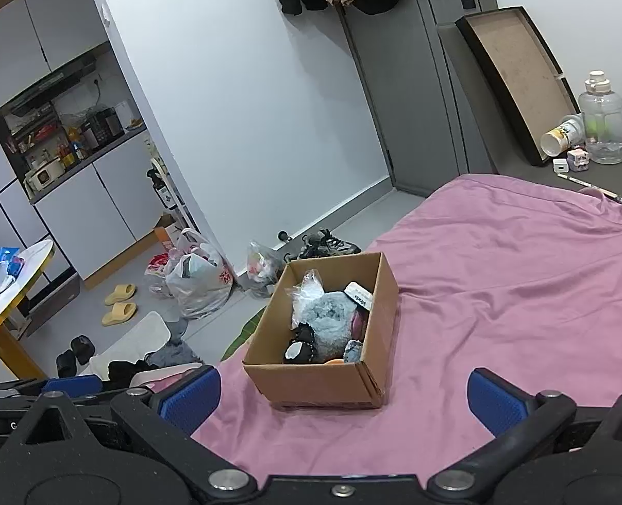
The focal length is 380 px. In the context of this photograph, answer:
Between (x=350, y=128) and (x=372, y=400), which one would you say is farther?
(x=350, y=128)

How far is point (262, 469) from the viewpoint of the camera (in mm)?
424

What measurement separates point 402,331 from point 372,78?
1489 millimetres

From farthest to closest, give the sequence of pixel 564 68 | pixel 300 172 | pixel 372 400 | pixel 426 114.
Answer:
pixel 300 172, pixel 426 114, pixel 564 68, pixel 372 400

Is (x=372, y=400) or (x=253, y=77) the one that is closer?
(x=372, y=400)

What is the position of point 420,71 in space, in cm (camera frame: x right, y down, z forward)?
(43.1, -75.0, 141.2)

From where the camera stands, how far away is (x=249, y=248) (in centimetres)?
154.3

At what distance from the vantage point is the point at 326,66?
161.1 centimetres

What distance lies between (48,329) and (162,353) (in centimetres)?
151.7

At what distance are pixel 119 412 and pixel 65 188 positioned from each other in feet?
8.946

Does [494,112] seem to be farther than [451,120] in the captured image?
No

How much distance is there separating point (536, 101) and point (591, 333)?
0.757 meters

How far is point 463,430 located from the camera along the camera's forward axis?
36.4 centimetres

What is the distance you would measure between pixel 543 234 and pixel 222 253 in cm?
130.7

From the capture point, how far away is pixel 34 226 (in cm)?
251.3

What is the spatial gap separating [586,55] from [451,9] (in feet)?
1.676

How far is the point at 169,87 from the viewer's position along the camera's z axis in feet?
4.278

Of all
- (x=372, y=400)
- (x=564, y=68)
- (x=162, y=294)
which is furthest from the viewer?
(x=162, y=294)

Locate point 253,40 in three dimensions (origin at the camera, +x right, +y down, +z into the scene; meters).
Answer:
(-0.249, -0.877, 1.408)

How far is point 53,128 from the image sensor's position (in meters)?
2.366

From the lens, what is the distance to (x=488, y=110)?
0.829 metres

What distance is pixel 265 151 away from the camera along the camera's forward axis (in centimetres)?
159.0

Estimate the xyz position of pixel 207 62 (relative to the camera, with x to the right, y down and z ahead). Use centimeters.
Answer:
(-41.4, -75.0, 134.6)
